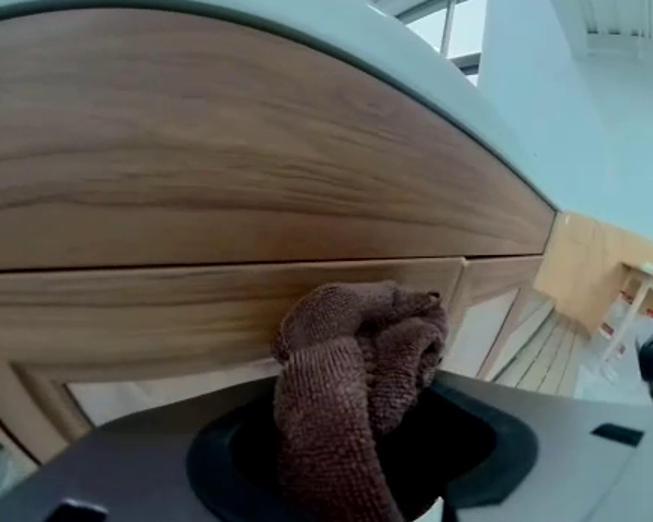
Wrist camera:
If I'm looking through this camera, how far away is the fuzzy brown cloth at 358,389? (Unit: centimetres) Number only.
6.1
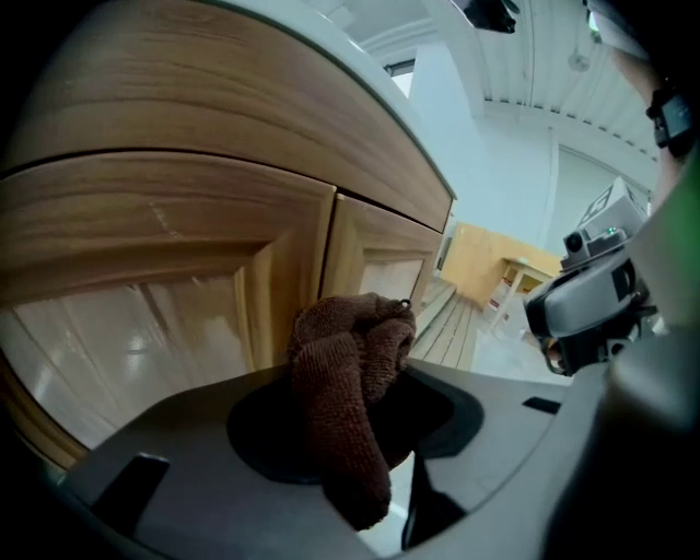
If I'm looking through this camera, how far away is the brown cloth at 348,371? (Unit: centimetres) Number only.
7.0
